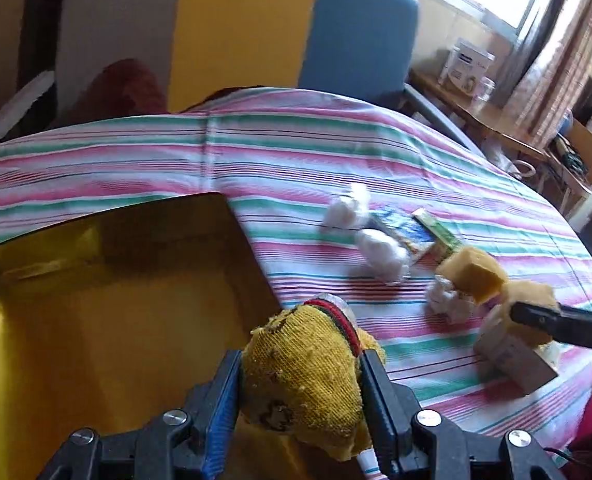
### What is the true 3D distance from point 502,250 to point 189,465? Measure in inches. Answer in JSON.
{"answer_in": 20.5}

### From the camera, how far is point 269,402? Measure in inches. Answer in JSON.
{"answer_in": 3.6}

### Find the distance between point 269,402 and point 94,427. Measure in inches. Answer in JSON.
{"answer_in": 6.8}

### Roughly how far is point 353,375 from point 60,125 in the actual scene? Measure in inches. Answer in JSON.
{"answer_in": 42.2}

